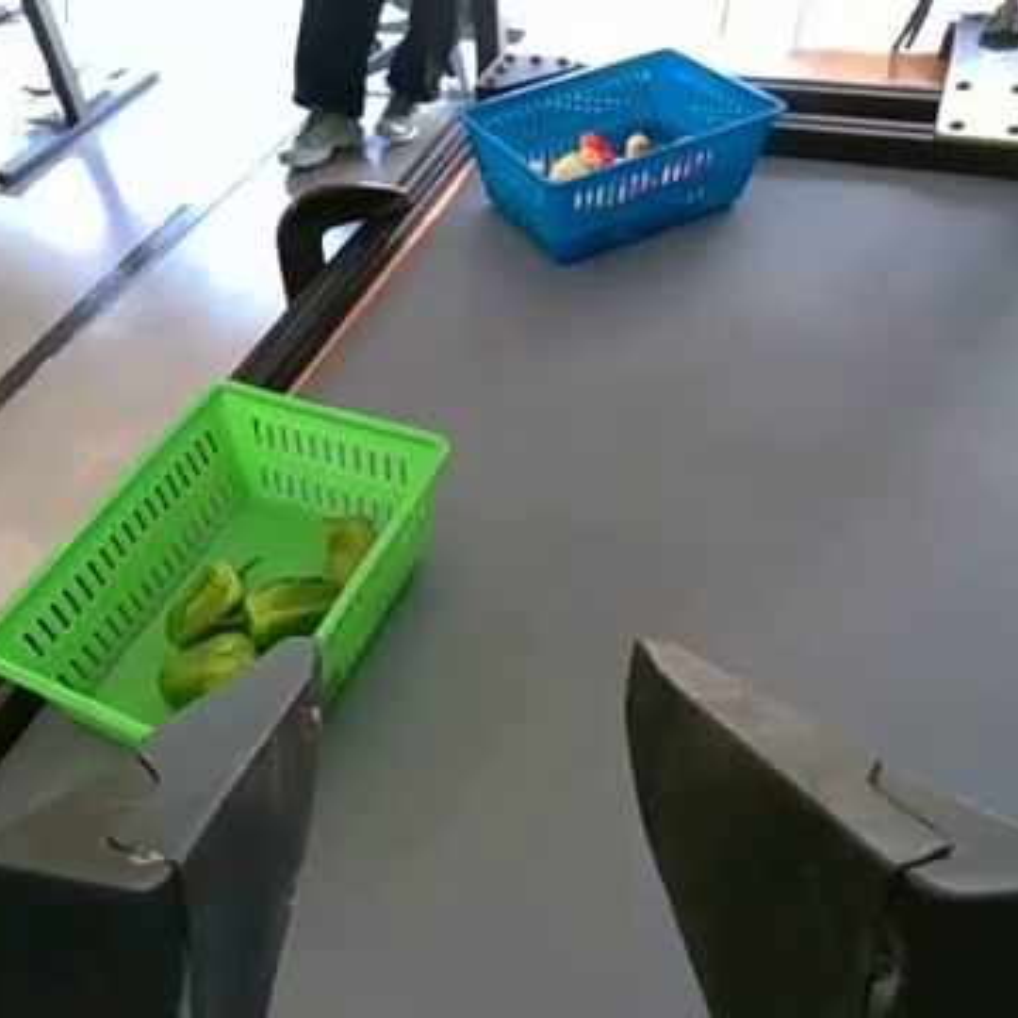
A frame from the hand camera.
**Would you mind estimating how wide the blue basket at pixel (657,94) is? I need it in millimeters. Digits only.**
167

